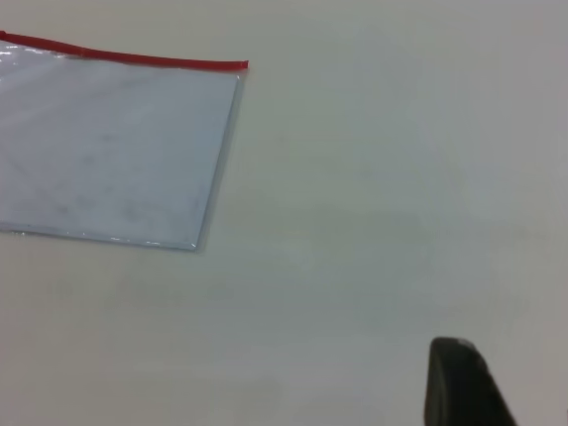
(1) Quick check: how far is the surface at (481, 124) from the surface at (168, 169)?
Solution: roughly 12.0 inches
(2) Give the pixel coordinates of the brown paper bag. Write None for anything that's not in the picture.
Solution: None
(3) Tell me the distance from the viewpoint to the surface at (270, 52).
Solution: The depth is 25.5 inches.
